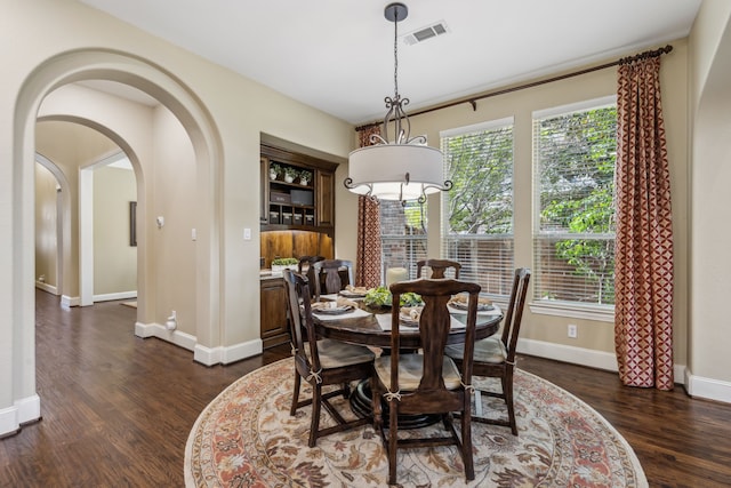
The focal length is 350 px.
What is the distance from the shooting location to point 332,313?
89.7 inches

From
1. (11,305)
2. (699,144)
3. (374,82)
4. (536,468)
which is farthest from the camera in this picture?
(374,82)

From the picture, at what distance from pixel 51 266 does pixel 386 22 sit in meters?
8.97

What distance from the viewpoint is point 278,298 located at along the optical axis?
13.6 ft

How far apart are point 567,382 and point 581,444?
39.0 inches

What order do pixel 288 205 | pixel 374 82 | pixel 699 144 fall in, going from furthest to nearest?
pixel 288 205 > pixel 374 82 > pixel 699 144

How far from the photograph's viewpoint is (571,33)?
288cm

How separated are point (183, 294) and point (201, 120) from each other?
75.6 inches

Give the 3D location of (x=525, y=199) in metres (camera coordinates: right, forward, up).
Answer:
(1.66, 3.65, 0.46)

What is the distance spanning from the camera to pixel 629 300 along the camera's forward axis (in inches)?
117

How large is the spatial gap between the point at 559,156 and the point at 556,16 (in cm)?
129

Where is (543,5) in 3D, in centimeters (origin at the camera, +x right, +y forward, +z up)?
(128, 254, 172)

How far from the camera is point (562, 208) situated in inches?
138

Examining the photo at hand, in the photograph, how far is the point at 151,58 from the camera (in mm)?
2883

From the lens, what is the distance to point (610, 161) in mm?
3256

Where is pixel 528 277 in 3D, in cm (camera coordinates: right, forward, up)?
(102, 221, -21)

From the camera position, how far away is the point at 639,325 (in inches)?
116

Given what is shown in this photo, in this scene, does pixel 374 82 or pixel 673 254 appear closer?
pixel 673 254

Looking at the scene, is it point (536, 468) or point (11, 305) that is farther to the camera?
point (11, 305)

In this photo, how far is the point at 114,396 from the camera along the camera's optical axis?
273cm

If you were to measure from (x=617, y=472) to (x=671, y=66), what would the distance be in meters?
3.16

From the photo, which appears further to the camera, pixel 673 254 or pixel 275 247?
pixel 275 247

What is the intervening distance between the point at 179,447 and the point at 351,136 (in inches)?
161
